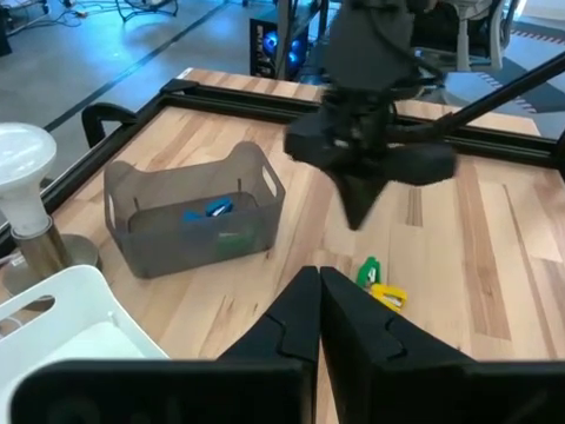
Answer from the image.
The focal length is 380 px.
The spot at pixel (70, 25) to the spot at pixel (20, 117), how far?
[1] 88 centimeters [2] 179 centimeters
2
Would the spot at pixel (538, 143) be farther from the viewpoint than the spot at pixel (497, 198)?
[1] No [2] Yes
2
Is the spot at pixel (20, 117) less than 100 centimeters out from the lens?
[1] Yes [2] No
2
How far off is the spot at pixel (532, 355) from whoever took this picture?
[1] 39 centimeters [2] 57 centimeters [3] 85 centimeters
1
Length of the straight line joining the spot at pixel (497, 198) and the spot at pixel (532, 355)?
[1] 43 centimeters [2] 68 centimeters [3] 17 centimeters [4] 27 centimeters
4
